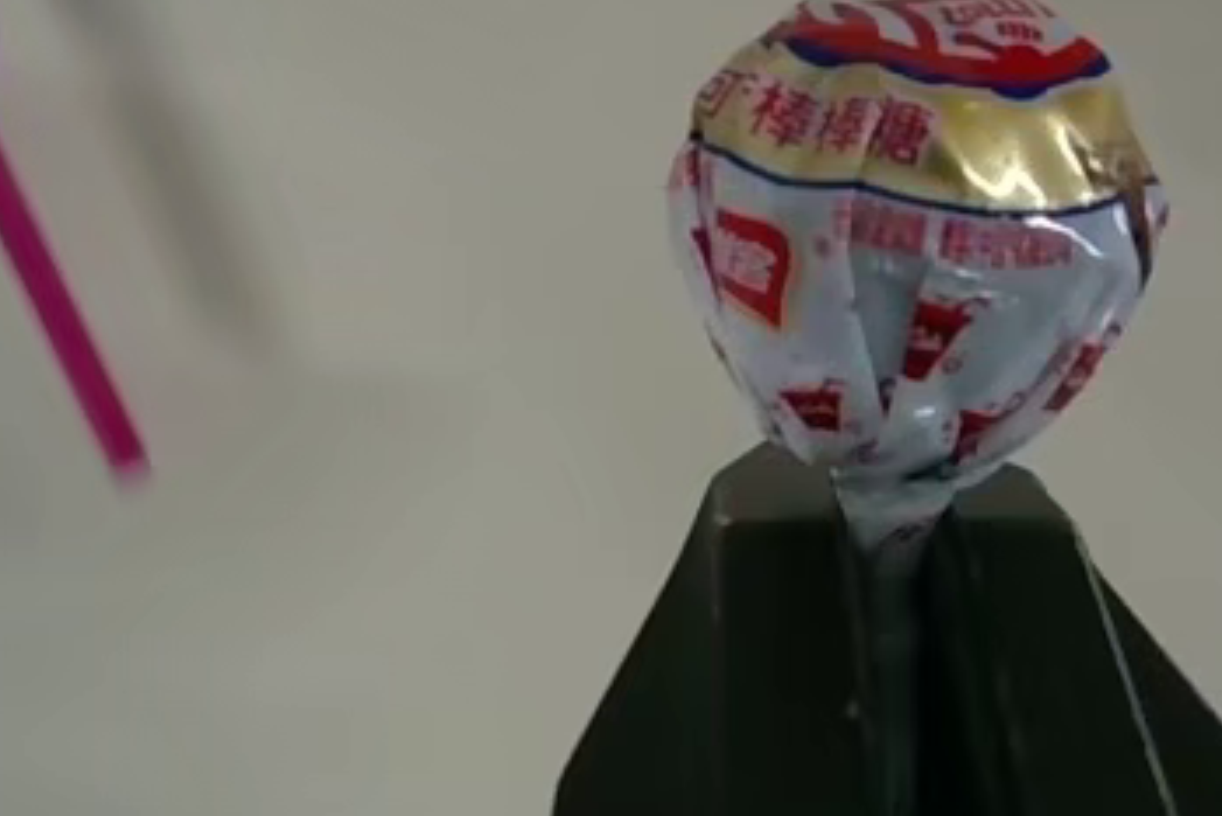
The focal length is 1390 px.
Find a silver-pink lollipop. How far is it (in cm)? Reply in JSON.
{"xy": [919, 271], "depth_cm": 7.4}
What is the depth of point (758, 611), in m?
0.073
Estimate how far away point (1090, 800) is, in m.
0.065
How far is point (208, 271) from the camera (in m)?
0.163
